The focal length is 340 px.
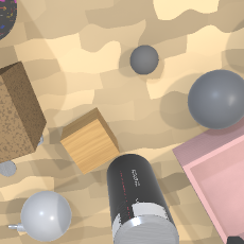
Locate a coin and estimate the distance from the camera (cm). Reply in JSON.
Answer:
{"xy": [6, 168], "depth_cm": 36.9}

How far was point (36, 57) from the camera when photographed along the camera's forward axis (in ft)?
1.116

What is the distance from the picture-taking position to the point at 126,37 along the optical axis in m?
0.343

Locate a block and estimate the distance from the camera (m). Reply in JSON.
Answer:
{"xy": [89, 141], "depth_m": 0.325}

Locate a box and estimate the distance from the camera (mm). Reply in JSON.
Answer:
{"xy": [7, 111], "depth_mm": 265}

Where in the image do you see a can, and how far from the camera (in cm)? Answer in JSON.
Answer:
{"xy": [139, 214], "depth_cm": 25.6}

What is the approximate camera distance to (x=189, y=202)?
15.93 inches

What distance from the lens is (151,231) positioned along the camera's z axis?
0.836 feet

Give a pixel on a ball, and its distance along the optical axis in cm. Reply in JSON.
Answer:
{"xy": [144, 60], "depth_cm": 32.4}

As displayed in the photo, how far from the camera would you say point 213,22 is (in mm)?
348

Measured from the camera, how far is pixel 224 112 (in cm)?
31.5

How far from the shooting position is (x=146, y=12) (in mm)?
339
